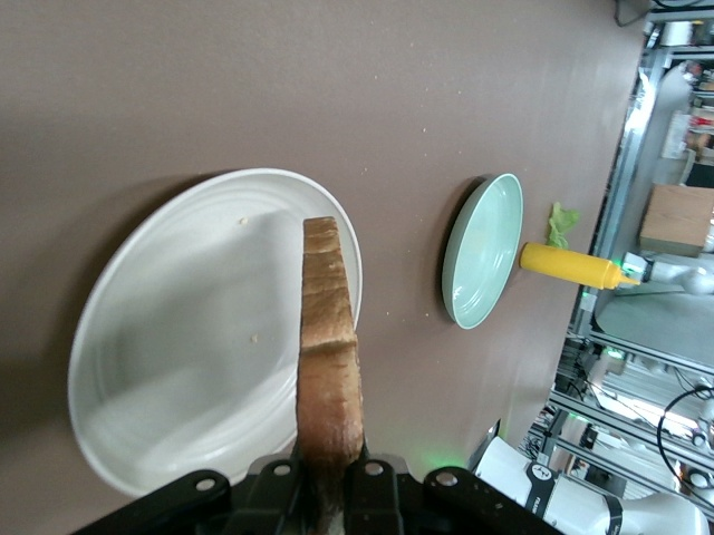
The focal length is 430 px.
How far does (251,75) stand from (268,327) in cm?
15.4

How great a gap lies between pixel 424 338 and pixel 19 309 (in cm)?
41.0

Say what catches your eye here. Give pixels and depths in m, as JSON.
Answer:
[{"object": "plate", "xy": [167, 368], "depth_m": 0.236}, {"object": "slice", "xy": [329, 357], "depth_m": 0.121}]

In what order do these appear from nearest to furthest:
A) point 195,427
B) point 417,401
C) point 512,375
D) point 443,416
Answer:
point 195,427, point 417,401, point 443,416, point 512,375

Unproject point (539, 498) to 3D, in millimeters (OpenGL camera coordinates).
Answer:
(344, -437, -825)

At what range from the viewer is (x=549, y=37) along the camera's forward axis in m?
0.578

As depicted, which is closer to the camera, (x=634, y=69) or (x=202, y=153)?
(x=202, y=153)

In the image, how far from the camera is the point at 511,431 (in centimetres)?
113.0

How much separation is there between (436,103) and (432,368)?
33.1cm

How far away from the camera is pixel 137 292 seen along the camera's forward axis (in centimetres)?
21.2

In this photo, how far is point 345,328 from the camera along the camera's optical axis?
133mm

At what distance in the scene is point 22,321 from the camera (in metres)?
0.184

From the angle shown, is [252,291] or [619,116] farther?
[619,116]

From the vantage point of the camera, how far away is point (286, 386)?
31.5cm

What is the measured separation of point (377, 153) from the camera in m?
0.350

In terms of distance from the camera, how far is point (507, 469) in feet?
2.851

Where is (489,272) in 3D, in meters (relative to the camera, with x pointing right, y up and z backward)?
(0.181, 0.000, -0.607)

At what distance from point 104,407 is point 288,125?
187mm
